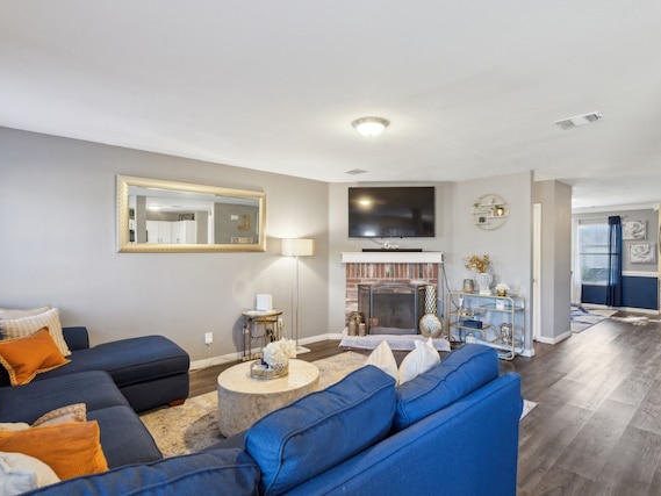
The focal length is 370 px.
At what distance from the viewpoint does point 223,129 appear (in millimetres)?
3161

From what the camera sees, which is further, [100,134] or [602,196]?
[602,196]

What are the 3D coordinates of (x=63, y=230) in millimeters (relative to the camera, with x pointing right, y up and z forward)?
(-2426, 159, 3439)

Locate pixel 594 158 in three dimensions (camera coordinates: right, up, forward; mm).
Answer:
(2906, 985, 3941)

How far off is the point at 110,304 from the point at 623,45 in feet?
14.3

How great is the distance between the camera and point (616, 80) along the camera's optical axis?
84.5 inches

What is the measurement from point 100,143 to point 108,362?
2.11 meters

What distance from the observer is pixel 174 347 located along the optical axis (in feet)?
10.4

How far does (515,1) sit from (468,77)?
66 cm

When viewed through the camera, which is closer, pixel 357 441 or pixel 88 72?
pixel 357 441

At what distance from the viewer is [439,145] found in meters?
3.55

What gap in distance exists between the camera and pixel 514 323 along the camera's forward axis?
4511 millimetres

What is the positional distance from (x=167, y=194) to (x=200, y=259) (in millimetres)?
791

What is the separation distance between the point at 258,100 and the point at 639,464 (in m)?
3.42

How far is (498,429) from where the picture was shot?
157 centimetres

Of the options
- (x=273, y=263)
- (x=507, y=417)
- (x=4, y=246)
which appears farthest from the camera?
(x=273, y=263)

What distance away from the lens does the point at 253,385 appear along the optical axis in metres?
2.56

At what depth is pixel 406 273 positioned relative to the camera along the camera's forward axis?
533 cm

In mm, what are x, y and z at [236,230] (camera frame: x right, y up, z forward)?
(-1141, 213, 4526)

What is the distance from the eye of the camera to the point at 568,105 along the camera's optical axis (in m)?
2.51

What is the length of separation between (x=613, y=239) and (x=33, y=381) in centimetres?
1021

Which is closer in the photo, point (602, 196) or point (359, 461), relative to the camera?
point (359, 461)

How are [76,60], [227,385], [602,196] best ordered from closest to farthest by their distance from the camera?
[76,60] < [227,385] < [602,196]
